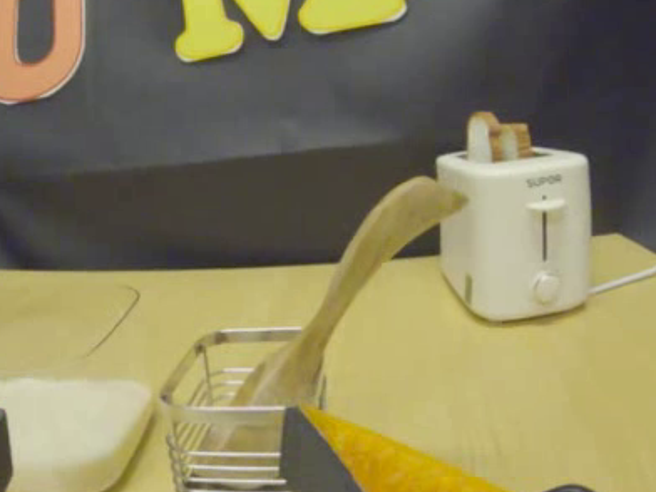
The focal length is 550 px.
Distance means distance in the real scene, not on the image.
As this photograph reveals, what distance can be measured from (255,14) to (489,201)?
1.512 feet

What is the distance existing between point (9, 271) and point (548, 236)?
901 millimetres

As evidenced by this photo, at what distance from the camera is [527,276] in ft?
1.664

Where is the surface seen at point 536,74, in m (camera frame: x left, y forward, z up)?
(-0.284, 0.643, 0.232)

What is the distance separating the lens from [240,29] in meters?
0.733

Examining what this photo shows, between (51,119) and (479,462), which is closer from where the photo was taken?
(479,462)

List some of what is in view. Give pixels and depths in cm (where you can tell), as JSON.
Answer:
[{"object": "toaster", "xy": [517, 233], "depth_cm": 49.8}, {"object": "rice container", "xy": [24, 420]}]

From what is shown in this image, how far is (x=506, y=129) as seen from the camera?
574 mm

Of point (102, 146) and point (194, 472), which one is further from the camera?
point (102, 146)

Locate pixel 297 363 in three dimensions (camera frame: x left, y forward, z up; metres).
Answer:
(0.013, 0.273, -0.066)

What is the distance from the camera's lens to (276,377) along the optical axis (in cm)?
27.2

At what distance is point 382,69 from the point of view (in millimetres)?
688

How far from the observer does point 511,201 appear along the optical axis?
0.493 m

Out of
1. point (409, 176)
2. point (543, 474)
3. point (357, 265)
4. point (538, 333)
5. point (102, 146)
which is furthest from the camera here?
point (102, 146)

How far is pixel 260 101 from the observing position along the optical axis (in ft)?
2.457

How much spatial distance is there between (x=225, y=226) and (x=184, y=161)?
0.127 meters

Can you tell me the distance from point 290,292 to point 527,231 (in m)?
0.320

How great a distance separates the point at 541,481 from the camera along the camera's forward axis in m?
0.287
